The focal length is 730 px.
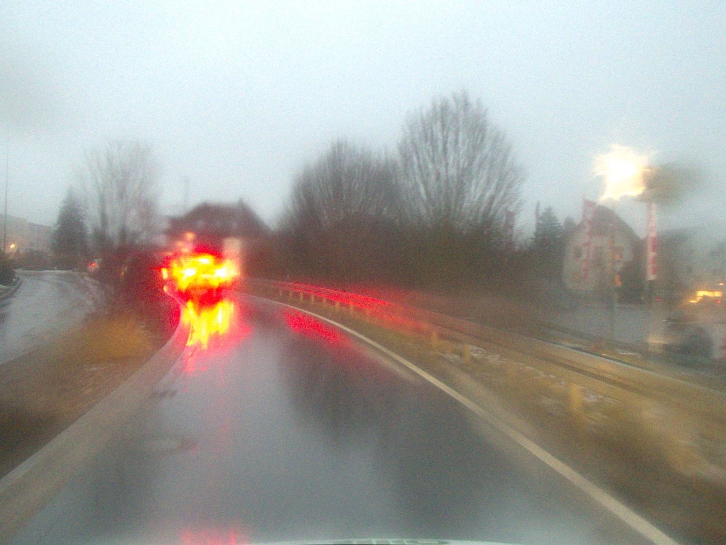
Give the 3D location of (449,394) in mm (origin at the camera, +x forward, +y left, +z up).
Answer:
(9322, -1096, -1471)

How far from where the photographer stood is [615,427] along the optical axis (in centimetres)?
731

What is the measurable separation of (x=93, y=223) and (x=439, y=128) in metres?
12.3

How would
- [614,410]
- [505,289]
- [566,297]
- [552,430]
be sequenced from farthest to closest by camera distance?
[566,297], [505,289], [614,410], [552,430]

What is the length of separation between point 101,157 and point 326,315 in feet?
32.0

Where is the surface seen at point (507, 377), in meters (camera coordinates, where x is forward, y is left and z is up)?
(10.86, -2.14, -1.47)

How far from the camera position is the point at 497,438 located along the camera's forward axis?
691 cm

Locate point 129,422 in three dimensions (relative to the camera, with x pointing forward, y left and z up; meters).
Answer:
(6.93, 2.21, -1.35)

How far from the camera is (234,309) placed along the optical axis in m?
42.3

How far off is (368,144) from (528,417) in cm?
2943

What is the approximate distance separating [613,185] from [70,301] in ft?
32.6

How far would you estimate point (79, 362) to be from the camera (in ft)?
33.2

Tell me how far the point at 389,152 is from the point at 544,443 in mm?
18574

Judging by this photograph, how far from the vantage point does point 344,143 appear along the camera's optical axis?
35256mm

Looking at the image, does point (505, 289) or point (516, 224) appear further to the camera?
point (505, 289)

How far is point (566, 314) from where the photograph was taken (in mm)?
58596

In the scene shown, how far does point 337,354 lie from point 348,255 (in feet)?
15.0

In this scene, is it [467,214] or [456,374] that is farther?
[467,214]

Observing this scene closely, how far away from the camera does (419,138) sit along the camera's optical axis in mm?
23582

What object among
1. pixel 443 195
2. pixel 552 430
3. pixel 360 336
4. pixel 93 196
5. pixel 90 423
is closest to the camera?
pixel 90 423

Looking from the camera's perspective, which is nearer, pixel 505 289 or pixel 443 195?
pixel 443 195

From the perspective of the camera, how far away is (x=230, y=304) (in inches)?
1660

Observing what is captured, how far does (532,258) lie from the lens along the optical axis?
42635 millimetres
